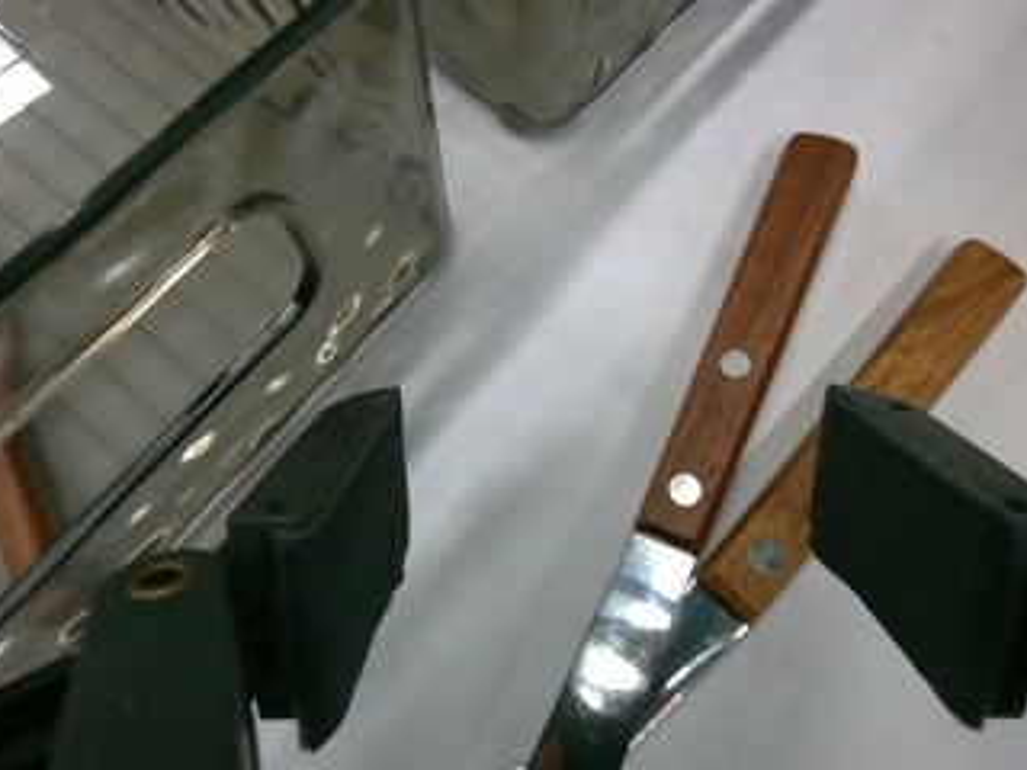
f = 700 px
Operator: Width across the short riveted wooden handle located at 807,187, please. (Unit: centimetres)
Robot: about 1.3 cm
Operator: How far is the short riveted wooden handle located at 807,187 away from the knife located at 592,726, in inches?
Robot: about 4.6 in
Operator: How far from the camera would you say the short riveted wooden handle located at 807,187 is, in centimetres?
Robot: about 15.0 cm
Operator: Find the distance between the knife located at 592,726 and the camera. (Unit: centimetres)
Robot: about 11.9 cm
